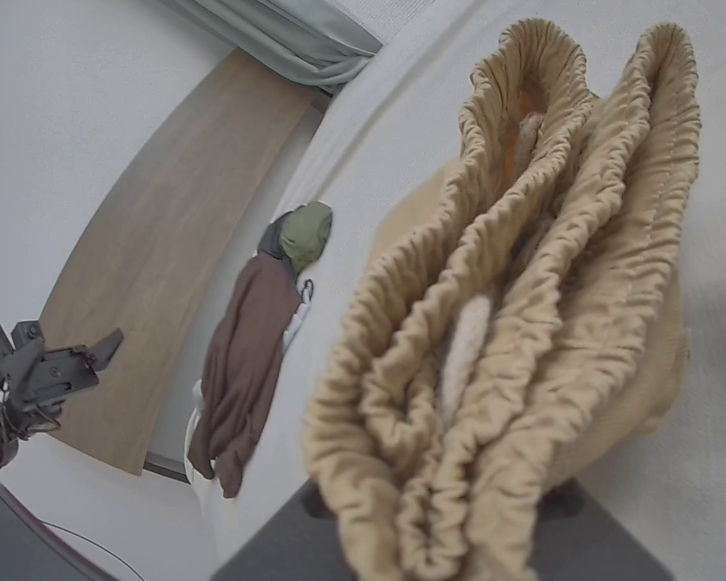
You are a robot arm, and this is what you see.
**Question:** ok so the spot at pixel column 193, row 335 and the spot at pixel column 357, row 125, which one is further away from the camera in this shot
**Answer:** spot at pixel column 193, row 335

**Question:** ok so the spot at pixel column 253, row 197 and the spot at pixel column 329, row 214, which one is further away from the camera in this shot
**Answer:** spot at pixel column 253, row 197

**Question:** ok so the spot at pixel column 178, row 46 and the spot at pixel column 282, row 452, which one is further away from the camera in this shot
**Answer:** spot at pixel column 178, row 46

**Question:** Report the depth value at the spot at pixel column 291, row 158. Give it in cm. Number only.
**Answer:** 120.6

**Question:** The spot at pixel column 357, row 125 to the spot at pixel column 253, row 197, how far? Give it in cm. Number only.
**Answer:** 56.7

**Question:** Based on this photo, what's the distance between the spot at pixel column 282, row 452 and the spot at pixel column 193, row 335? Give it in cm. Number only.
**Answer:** 69.9

